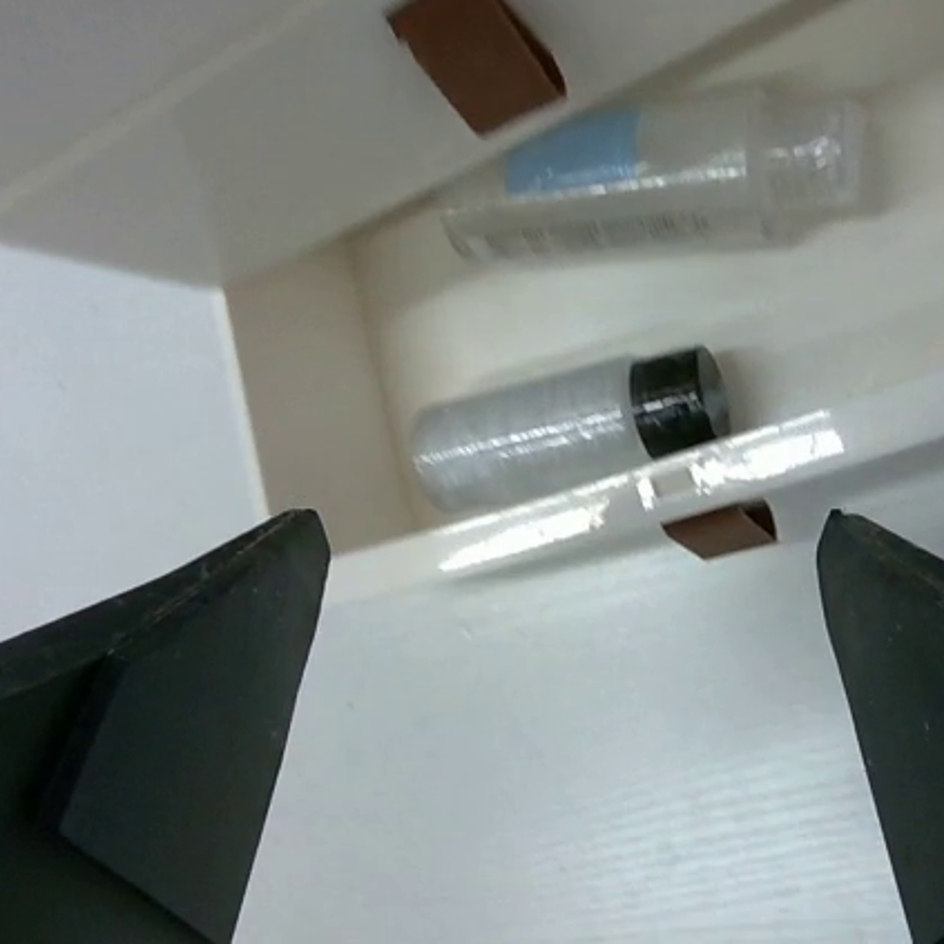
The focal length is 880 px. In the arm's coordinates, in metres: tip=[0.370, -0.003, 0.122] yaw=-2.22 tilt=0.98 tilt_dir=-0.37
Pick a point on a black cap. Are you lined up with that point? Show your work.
Black cap: pixel (677, 402)
Spot straight below the gripper: (658, 513)
Gap right in the picture ≈ -0.006 m (measured in the arm's xy plane; from this camera angle, the point appears right of the landing spot)
Gap up in the picture ≈ 0.027 m
Picture right, in the arm's axes = (cos(yaw), sin(yaw)) = (cos(-2.22), sin(-2.22)) = (-0.605, -0.797)
Picture up, in the arm's axes = (-sin(yaw), cos(yaw)) = (0.797, -0.605)
Move = gap right · picture right + gap up · picture up = -0.006 · (-0.605, -0.797) + 0.027 · (0.797, -0.605) = (0.025, -0.012) m
Target = tip + move = (0.370, -0.003) + (0.025, -0.012) = (0.395, -0.015) m
Length of the move = √(0.025² + (-0.012)²) = 0.028 m
Lined up (within 0.02 m)? 0.028 ≥ 0.02, so no
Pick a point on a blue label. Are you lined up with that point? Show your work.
Blue label: pixel (574, 152)
Spot straight below the gripper: (658, 513)
Gap right in the picture ≈ -0.034 m
Gap up in the picture ≈ 0.099 m
Picture right, in the arm's axes = (cos(yaw), sin(yaw)) = (cos(-2.22), sin(-2.22)) = (-0.605, -0.797)
Picture up, in the arm's axes = (-sin(yaw), cos(yaw)) = (0.797, -0.605)
Move = gap right · picture right + gap up · picture up = -0.034 · (-0.605, -0.797) + 0.099 · (0.797, -0.605) = (0.099, -0.033) m
Target = tip + move = (0.370, -0.003) + (0.099, -0.033) = (0.469, -0.036) m
Length of the move = √(0.099² + (-0.033)²) = 0.104 m
Lined up (within 0.02 m)? 0.104 ≥ 0.02, so no
